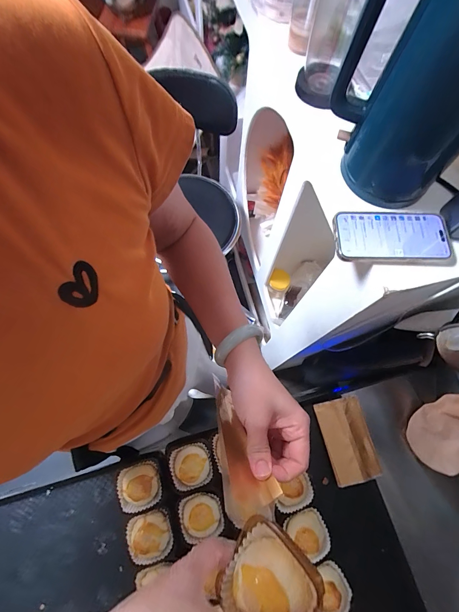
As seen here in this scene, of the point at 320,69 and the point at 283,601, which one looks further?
the point at 320,69

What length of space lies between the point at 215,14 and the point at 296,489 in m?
1.51

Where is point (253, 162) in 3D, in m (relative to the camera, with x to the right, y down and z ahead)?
(0.083, -0.502, 1.014)

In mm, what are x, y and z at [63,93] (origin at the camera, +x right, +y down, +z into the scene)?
(-86, -110, 150)

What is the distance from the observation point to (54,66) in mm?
144

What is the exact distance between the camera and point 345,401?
1.791 ft

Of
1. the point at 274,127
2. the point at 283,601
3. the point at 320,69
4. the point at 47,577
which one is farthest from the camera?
the point at 274,127

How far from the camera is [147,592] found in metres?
0.20

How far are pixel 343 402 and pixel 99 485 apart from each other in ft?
1.51

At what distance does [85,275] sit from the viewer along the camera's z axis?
180mm

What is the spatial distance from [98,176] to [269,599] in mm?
301

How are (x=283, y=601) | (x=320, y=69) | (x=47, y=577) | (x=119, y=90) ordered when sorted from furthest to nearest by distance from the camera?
(x=320, y=69) → (x=47, y=577) → (x=283, y=601) → (x=119, y=90)

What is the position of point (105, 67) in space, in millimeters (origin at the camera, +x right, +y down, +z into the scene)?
(-67, -130, 157)

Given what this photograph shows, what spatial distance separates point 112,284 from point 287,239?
36.59 inches

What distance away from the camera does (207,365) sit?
22.97 inches

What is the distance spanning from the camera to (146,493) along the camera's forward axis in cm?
46.8

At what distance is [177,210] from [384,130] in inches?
12.61

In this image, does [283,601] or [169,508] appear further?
[169,508]

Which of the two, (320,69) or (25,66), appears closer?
(25,66)

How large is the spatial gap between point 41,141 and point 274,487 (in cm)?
28.9

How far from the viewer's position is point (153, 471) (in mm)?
487

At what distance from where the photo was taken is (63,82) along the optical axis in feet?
0.49

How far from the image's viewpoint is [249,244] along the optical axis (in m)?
1.17
